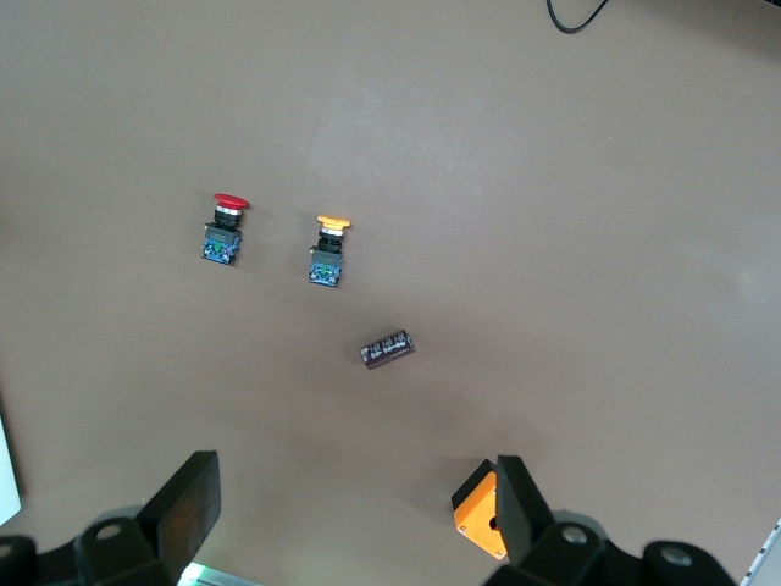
how far r the fingers from the small dark block located at x=388, y=348
I need it in cm. Format: JSON

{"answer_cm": 41.2}

how far r the fingers from the red-capped button
I need it in cm. Format: JSON

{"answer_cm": 44.7}

